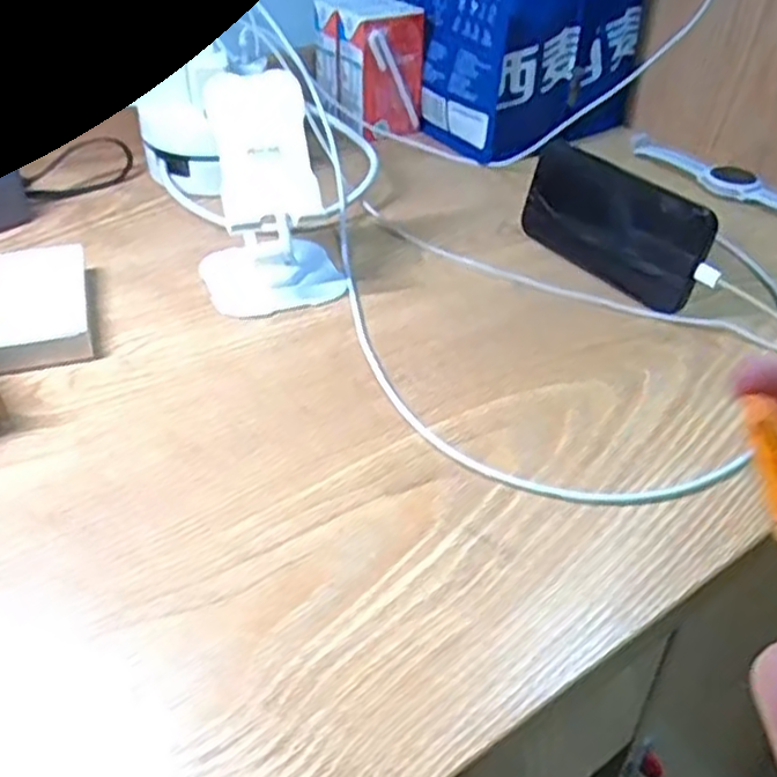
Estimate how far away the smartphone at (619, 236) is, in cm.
54.5
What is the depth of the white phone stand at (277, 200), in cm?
50.4
